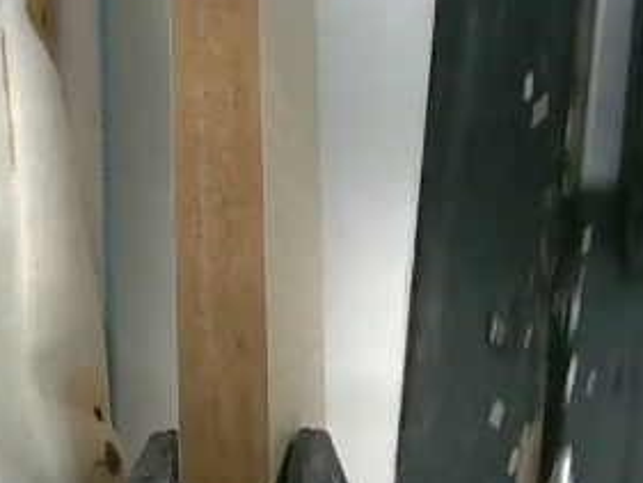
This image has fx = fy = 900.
**depth from camera for pixel 502,438
(Unit: millimeters) Tell me briefly.**
Close to 260 millimeters.

**quick q: pixel 509,422 under 200 millimeters from the cam? Yes or no?**
No

**Where along the depth axis is pixel 193,186, counting from the camera? (Unit: millimeters) Tell me briefly.**
Approximately 103 millimeters.

**How far apart are pixel 193,186 and pixel 456,136 in real space, point to point? (Unit: millimeters) Tell me briefly.**
~175 millimeters

**how far away is pixel 346,241 from the camera in this shot
(Unit: millimeters) Tell me briefly.**
262 millimeters.

**What's the depth to pixel 552,124? (Unit: millimeters) Tell me briefly.**
Roughly 271 millimeters.

**Distance between pixel 552,124 and pixel 346,241 please
(Unit: millimeters) Tell me briefly.**
About 70 millimeters apart.

